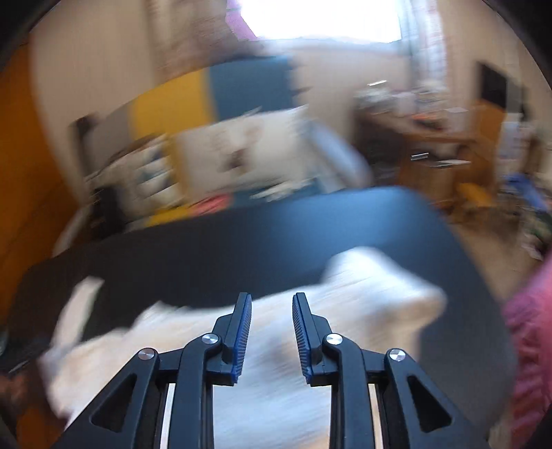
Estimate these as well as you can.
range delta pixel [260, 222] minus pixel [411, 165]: -15 inches
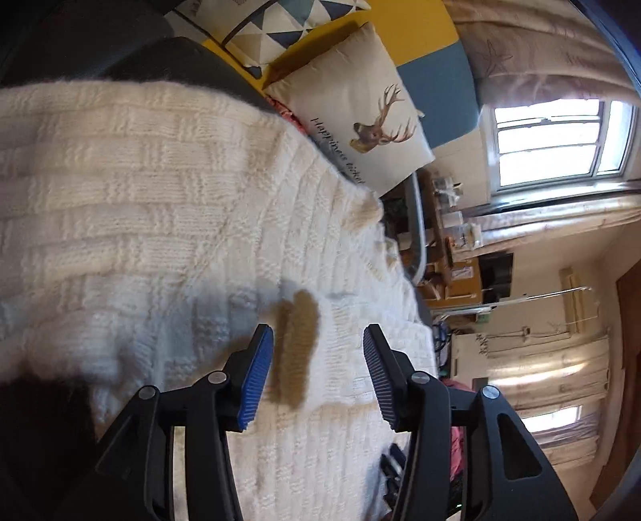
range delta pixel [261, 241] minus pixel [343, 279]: -3 inches
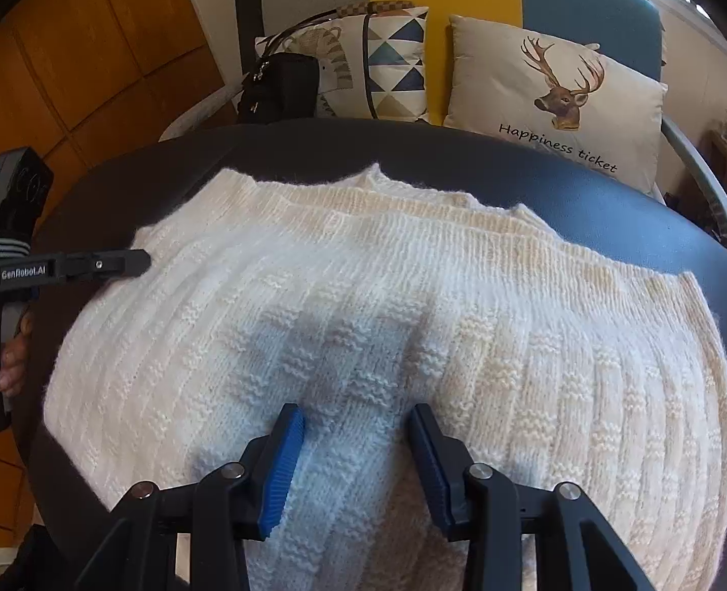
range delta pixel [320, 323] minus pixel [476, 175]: -4 inches
